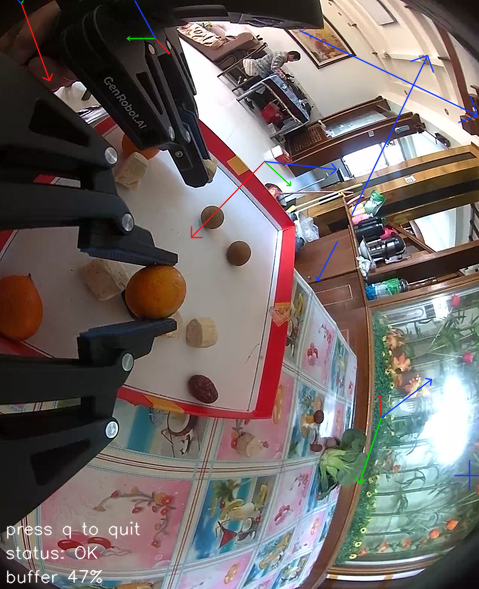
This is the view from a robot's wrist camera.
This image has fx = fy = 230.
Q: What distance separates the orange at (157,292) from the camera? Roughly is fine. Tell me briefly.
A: Roughly 4 inches.
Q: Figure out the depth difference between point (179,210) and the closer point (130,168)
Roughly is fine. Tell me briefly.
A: 2 inches farther.
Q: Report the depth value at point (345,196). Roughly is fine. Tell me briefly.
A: Point (345,196) sits about 66 inches away.
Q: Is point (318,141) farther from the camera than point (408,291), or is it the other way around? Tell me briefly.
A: It's point (318,141).
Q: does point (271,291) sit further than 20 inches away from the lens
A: No.
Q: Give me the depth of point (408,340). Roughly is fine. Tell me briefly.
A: Depth: 41 inches.
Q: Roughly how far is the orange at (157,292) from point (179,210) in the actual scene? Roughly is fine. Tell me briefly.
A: Just about 5 inches.
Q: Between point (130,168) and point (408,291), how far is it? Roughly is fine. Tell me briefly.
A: Roughly 61 inches.
